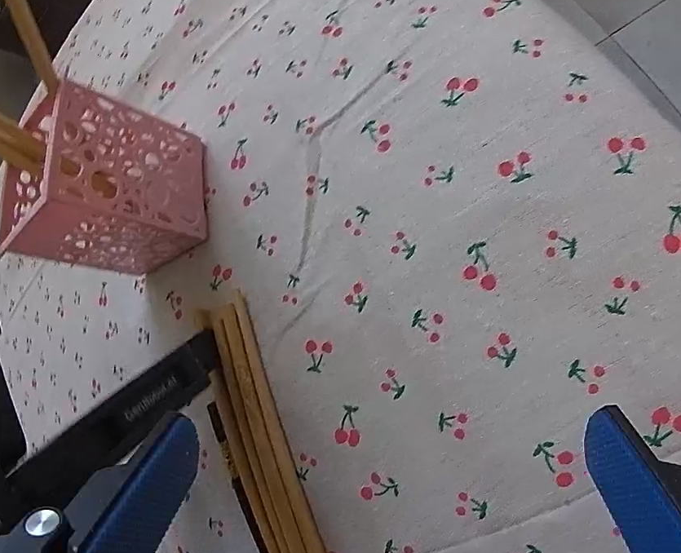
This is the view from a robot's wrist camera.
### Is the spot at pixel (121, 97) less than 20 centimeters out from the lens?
No

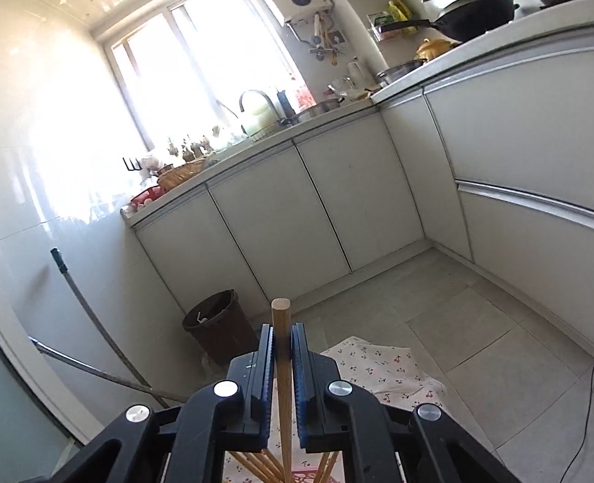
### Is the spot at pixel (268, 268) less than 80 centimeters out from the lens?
No

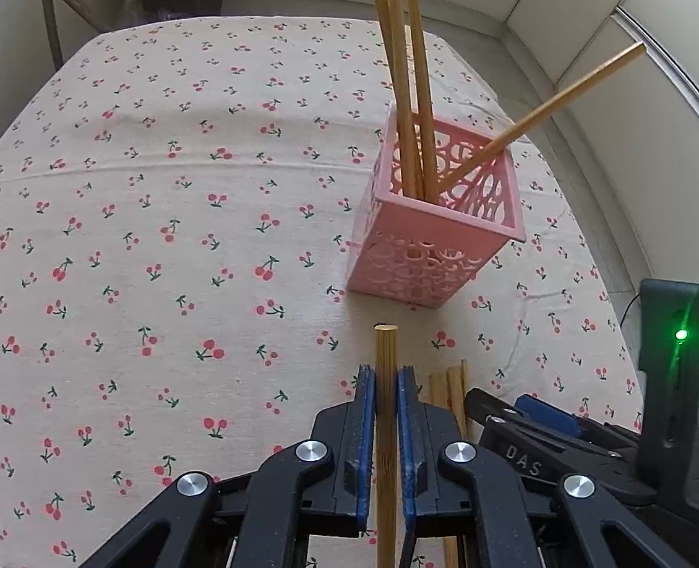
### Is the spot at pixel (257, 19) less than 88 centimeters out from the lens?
Yes

